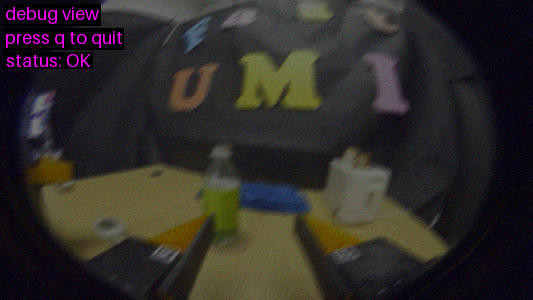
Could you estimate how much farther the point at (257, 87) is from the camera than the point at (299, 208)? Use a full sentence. Taking the point at (299, 208) as the reference, the point at (257, 87) is farther away by 21.5 cm.
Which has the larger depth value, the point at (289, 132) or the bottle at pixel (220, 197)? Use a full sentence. Of the point at (289, 132) and the bottle at pixel (220, 197), the more remote from the camera is the point at (289, 132).
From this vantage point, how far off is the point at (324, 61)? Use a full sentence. The estimated depth of the point at (324, 61) from the camera is 54.2 cm.
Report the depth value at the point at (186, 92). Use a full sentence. The point at (186, 92) is at a depth of 77.8 cm.
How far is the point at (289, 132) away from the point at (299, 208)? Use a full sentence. The point at (289, 132) and the point at (299, 208) are 31.7 cm apart.
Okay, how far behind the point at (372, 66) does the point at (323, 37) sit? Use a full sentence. The extra depth of the point at (323, 37) over the point at (372, 66) is 7.5 cm.
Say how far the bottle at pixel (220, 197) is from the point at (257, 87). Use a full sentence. The 3D distance between the bottle at pixel (220, 197) and the point at (257, 87) comes to 56.4 cm.
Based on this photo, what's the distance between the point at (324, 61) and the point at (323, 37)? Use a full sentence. A straight line from the point at (324, 61) to the point at (323, 37) would be 18.9 cm long.
